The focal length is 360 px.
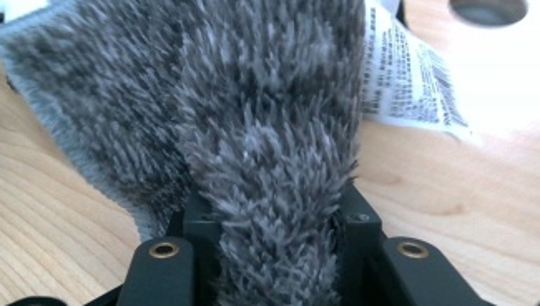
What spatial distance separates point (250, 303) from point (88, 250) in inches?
6.20

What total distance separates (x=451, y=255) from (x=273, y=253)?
0.145 metres

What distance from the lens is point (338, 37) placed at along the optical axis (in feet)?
0.259

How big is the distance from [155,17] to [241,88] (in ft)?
0.090

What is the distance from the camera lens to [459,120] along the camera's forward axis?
0.746 ft

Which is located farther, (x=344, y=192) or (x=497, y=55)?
(x=497, y=55)

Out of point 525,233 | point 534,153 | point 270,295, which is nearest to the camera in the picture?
point 270,295

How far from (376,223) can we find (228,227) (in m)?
0.031

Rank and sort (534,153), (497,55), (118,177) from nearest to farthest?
(118,177), (534,153), (497,55)

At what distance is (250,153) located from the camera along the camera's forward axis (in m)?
0.079

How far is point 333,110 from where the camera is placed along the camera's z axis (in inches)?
3.24

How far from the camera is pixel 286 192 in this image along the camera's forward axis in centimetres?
7.8

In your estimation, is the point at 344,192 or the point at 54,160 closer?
the point at 344,192

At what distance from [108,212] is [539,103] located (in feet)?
0.868

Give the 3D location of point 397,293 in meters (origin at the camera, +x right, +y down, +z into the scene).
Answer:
(0.022, 0.024, 0.063)

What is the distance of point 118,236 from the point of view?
19.9cm

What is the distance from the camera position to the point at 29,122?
0.817 feet

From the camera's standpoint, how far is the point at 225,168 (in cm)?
7.9

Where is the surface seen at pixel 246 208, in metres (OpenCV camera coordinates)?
(-0.005, 0.012, 0.077)

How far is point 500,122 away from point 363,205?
7.29 inches

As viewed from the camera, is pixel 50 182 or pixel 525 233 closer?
pixel 525 233

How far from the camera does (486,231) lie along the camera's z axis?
0.628 feet

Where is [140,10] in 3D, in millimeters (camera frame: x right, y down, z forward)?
(-31, -33, 84)
